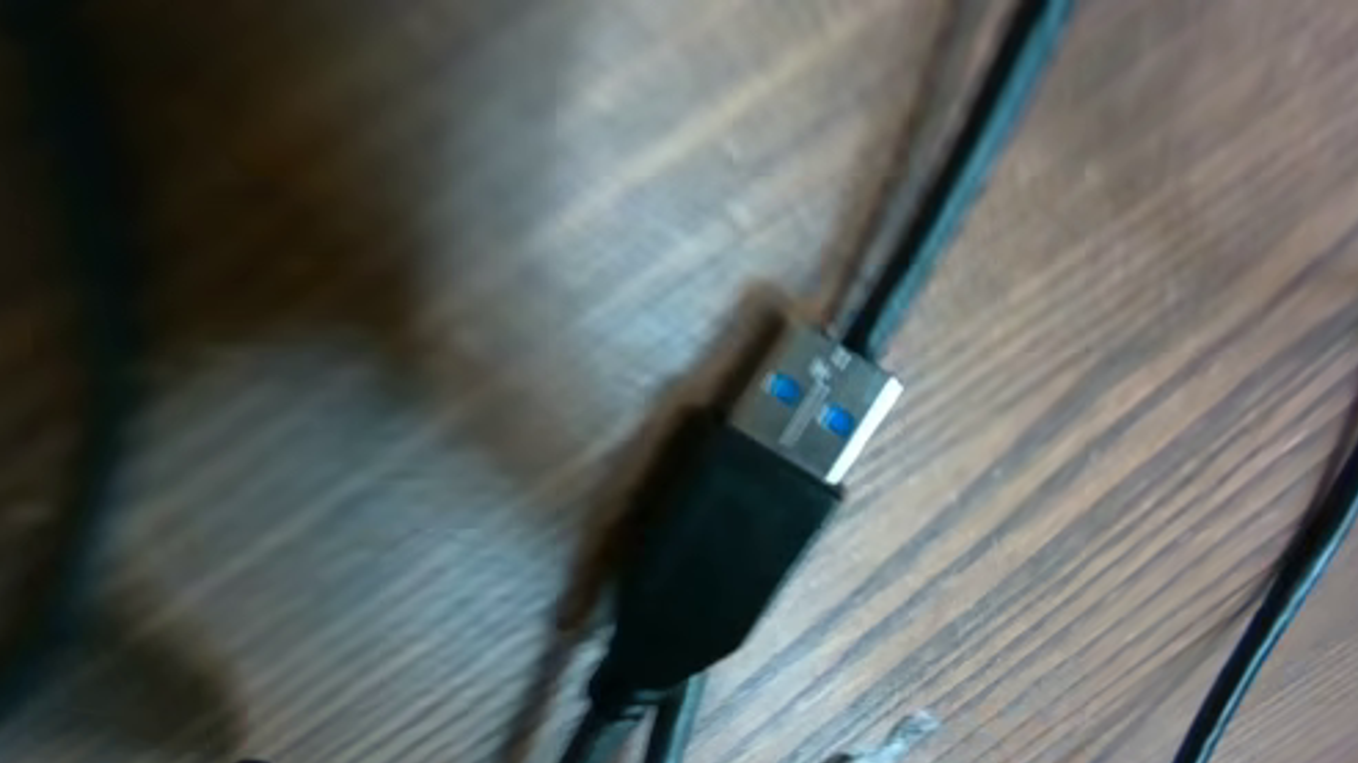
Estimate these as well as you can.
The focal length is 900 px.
For a two-finger grasp, how wide is the USB plug near (731, 510) (centimeters)?
about 1.8 cm
Depth of the USB plug near (731, 510) from the viewer (centimeters)?
about 9.4 cm
